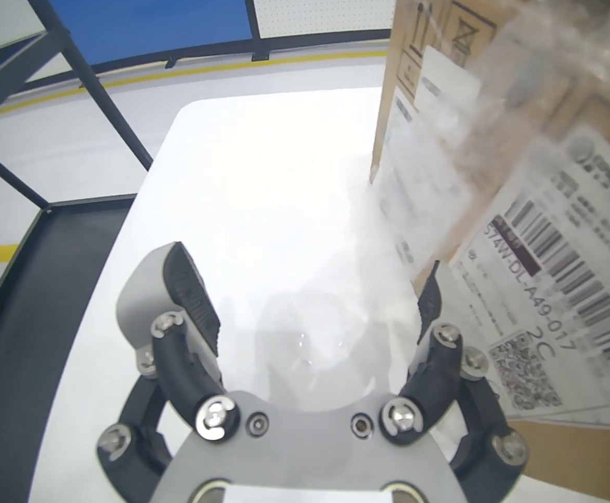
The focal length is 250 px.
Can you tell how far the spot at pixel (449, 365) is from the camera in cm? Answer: 7.1 cm
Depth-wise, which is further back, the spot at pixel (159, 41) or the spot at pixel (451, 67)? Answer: the spot at pixel (159, 41)
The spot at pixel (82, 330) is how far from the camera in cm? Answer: 19.1 cm
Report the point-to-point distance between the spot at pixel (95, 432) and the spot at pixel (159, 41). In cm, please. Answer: 259.6 cm
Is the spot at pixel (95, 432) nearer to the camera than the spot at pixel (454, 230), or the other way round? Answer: the spot at pixel (454, 230)
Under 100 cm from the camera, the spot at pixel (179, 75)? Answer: no
